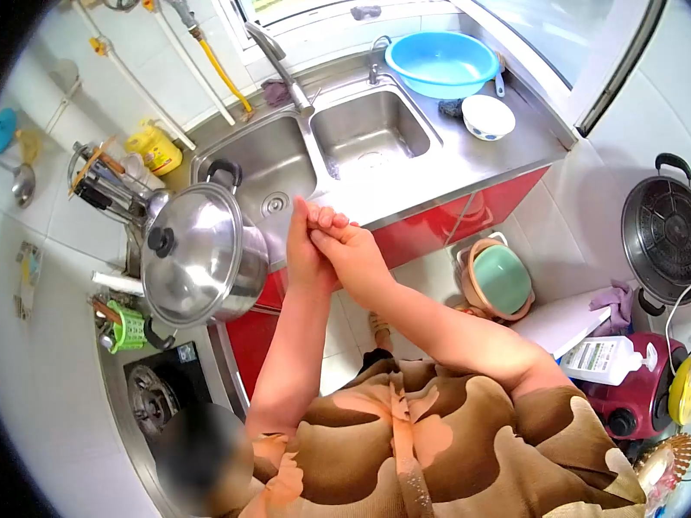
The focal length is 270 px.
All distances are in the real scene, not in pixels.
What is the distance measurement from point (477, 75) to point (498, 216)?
2.409 ft

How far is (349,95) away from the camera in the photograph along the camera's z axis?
74.2 cm

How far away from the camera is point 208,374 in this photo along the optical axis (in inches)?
21.72

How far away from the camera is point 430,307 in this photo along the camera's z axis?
281mm

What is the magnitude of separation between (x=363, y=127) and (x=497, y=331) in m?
0.824

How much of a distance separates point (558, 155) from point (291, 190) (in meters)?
0.946

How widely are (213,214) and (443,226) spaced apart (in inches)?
42.31

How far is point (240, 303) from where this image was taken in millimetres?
473

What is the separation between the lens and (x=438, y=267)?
1.226 metres

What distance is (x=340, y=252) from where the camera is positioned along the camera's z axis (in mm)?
297

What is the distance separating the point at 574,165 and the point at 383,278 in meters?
0.744

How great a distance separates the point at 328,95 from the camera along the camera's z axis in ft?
2.459

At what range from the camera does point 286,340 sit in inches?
12.13

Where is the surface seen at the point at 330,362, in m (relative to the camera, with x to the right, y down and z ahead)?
(-0.072, 0.464, 1.137)

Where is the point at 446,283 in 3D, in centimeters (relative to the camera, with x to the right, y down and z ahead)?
(50.9, 12.5, 127.0)

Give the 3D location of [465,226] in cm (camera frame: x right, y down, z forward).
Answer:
(59.1, -16.1, 122.0)

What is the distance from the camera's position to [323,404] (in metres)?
0.258

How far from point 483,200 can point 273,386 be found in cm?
124.5
